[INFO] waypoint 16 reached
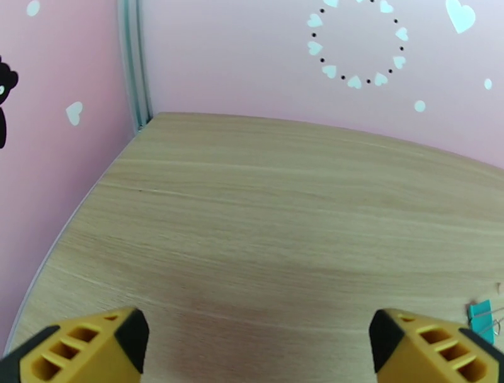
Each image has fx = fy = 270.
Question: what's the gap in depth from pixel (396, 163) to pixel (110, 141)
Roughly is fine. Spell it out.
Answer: six centimetres

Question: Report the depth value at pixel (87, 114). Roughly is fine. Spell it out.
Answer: thirty-four centimetres

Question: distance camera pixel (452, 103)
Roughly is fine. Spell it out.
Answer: thirty-five centimetres

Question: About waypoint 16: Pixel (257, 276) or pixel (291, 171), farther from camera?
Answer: pixel (291, 171)

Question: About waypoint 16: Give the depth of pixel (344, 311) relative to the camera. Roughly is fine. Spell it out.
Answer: twenty centimetres

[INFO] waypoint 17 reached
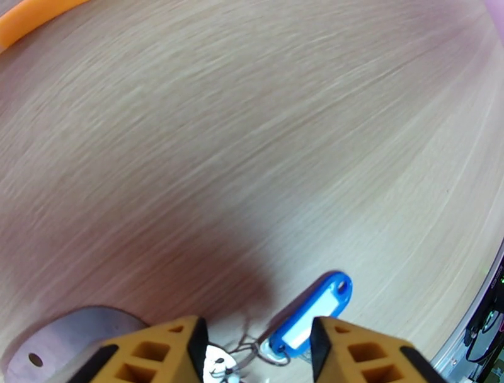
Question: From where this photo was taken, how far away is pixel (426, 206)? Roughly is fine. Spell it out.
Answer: thirteen centimetres

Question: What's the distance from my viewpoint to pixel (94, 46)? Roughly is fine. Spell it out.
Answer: six centimetres

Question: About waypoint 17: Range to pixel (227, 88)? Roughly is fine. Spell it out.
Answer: eight centimetres

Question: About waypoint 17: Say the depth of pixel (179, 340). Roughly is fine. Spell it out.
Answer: seven centimetres

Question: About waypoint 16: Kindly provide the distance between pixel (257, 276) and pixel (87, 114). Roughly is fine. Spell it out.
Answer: thirty-seven centimetres

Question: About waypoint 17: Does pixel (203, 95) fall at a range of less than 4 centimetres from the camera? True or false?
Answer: false

